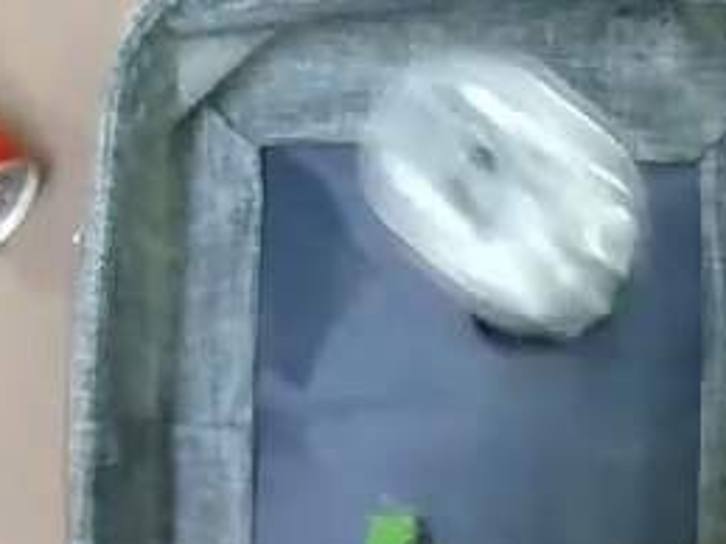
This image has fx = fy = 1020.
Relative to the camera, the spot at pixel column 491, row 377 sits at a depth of 0.34 m.
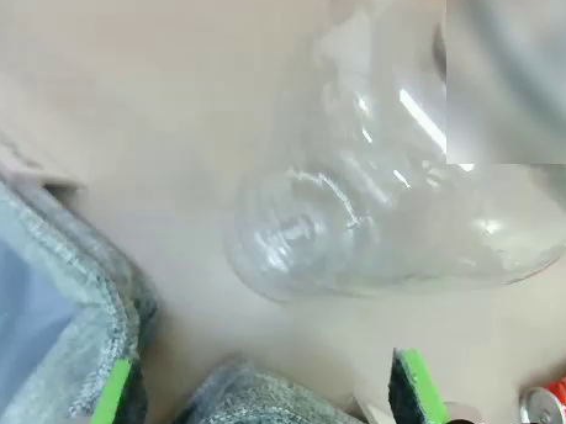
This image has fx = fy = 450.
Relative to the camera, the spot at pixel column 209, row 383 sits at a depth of 0.23 m.
